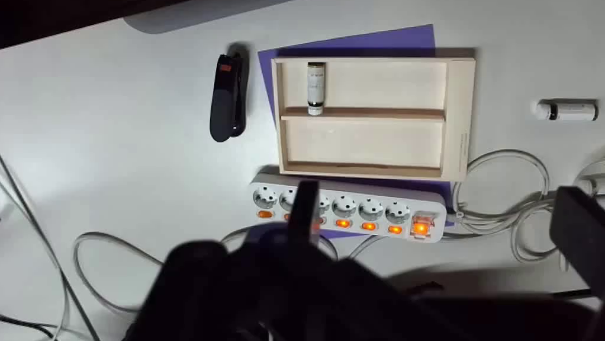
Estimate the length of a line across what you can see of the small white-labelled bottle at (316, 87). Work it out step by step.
True size ≈ 7.8 cm
Opposite edges: (316, 62), (316, 115)
Size in the image = 115 - 62 = 53 px
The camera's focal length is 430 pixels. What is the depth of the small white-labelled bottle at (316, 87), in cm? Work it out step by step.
Distance from the camera = focal length × true size / size in the image = 430 × 7.8 / 53 = 63.3 cm
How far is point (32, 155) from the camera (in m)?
0.729
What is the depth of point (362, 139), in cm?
67.0
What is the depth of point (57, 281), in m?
0.822
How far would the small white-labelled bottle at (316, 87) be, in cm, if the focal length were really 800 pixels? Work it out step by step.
Distance from the camera = focal length × true size / size in the image = 800 × 7.8 / 53 = 117.7 cm
